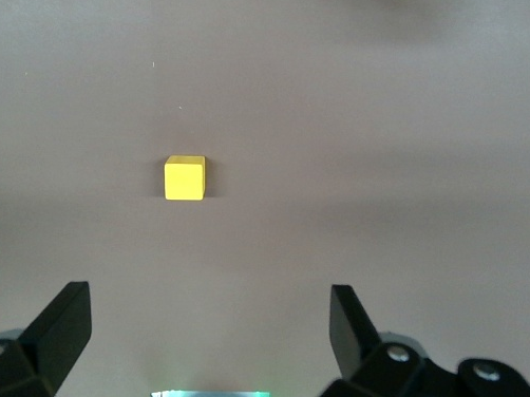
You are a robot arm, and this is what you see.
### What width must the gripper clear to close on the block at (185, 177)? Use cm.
Around 5.4cm

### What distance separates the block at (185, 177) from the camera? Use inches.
Around 21.0in

